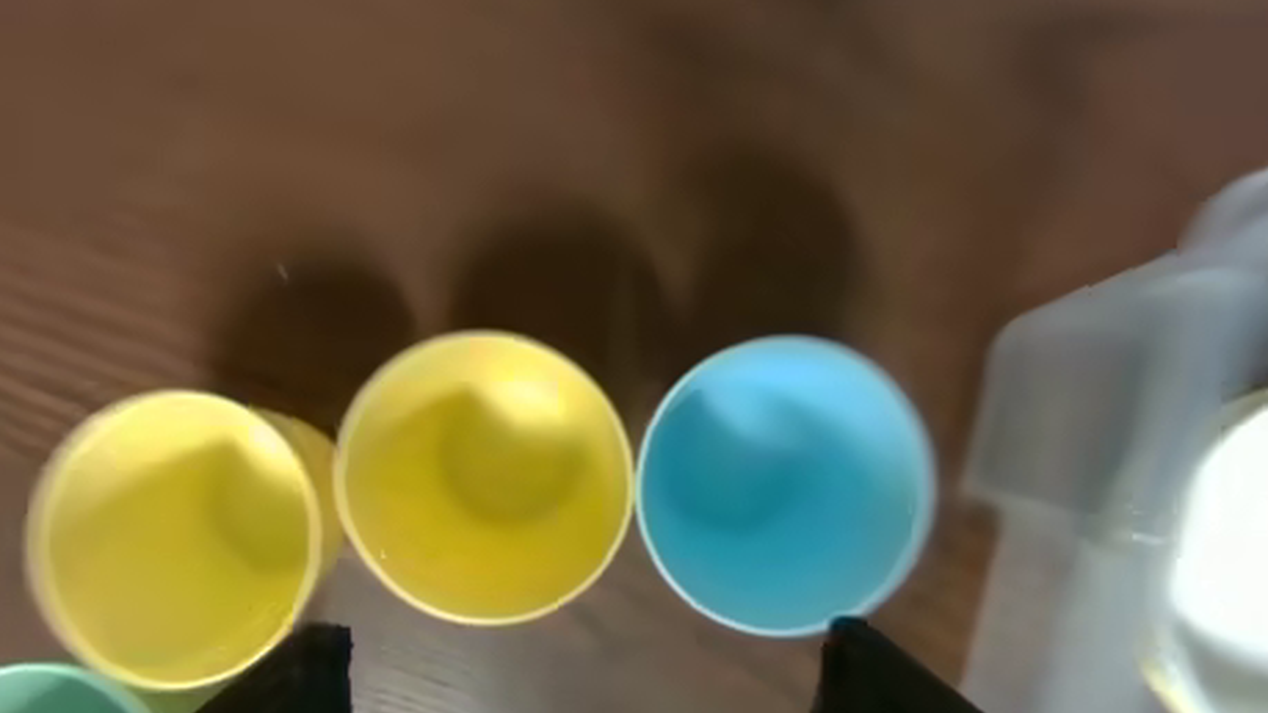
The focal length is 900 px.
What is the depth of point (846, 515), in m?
0.28
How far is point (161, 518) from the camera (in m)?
0.28
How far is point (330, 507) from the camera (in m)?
0.25
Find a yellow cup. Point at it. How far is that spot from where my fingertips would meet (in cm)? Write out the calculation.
Where the fingertips would meet: at (555, 668), depth ~ 9.5 cm
Yellow cup: at (482, 440), depth ~ 32.0 cm
Forward = object depth - fingertip depth = 32.0 - 9.5 = 22.5 cm
Right of the fingertips ~ -2.8 cm
Down from the fingertips ~ -0.2 cm
Total distance = sqrt(forward**2 + right**2 + down**2) = sqrt(22.5**2 + (-2.8)**2 + (-0.2)**2) = 22.7 cm
